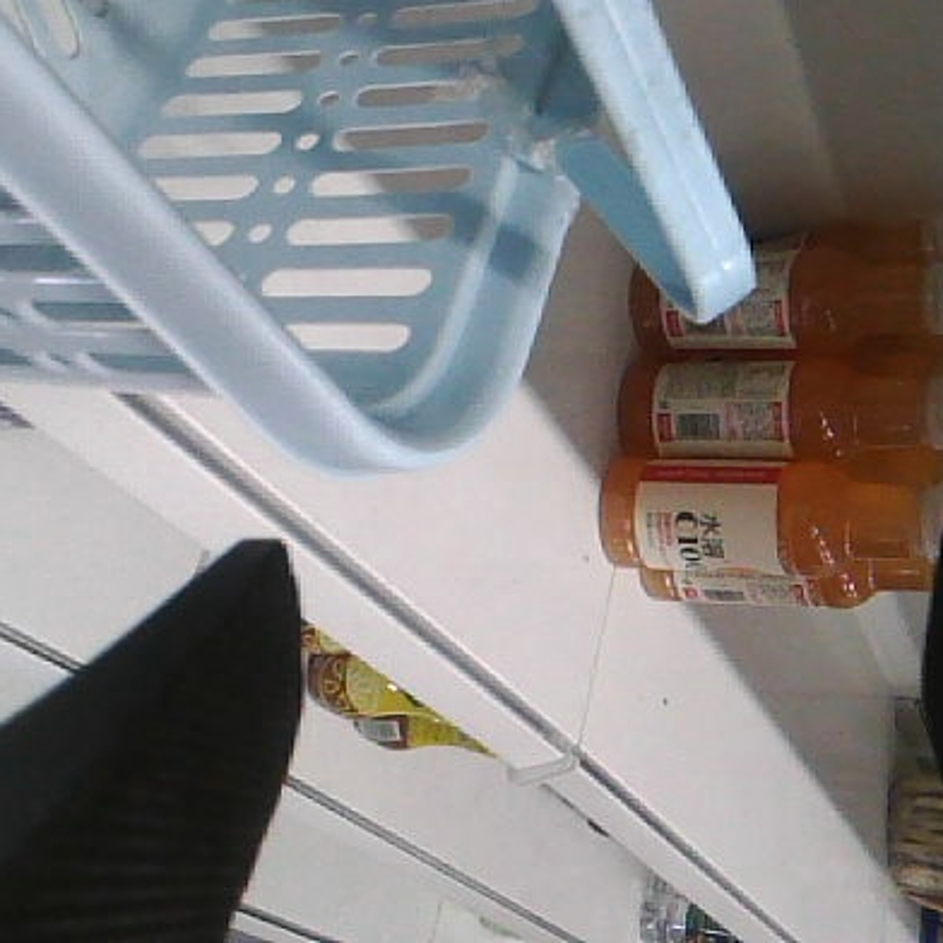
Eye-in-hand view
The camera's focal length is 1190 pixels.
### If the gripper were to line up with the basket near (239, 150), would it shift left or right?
That's left.

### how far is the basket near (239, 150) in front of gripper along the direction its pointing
Still 22.6 centimetres.

